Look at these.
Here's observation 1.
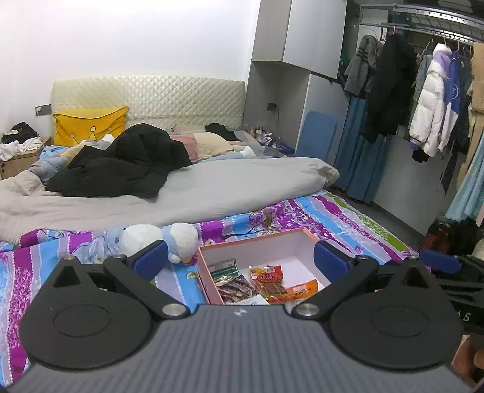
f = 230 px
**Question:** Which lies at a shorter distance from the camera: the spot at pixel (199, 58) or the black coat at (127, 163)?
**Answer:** The black coat at (127, 163)

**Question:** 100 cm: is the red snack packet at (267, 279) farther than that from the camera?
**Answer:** Nope

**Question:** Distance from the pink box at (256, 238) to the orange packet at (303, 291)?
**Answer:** About 19.4 cm

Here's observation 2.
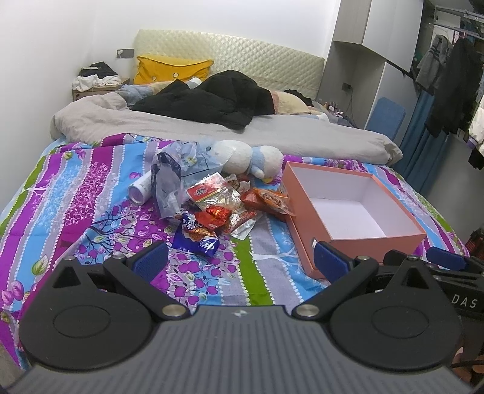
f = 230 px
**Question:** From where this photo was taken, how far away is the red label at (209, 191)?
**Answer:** About 57.5 cm

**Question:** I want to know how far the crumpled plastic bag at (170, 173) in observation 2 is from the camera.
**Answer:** About 47.5 cm

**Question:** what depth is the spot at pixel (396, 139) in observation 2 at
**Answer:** About 211.4 cm

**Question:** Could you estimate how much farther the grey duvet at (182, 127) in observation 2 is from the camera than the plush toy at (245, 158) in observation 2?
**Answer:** About 16.8 cm

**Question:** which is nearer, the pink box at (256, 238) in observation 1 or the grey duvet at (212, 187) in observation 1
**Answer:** The pink box

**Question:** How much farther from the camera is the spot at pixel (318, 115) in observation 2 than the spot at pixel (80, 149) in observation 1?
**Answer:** 40.6 cm

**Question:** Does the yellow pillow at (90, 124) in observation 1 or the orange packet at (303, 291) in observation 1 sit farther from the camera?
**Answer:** The yellow pillow

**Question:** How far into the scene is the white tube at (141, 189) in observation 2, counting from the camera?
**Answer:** About 51.3 cm

